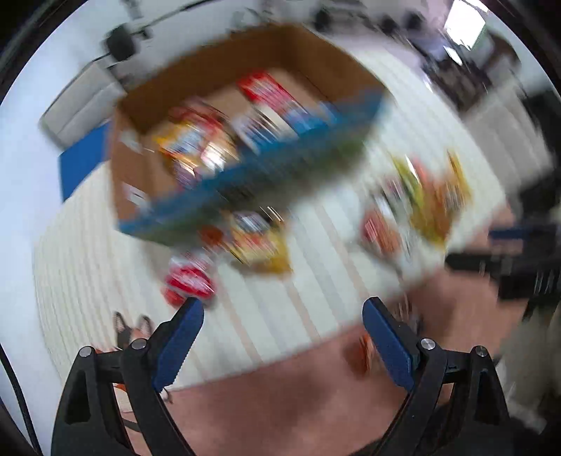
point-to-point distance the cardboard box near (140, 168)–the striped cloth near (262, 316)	28.1 cm
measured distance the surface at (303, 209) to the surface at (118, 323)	33.9 cm
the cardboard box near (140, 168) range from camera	26.7 cm
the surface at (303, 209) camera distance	26.8 cm
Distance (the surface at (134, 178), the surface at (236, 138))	15.8 cm
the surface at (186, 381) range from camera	22.8 cm
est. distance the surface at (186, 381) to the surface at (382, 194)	37.6 cm
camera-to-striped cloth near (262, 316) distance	24.4 cm
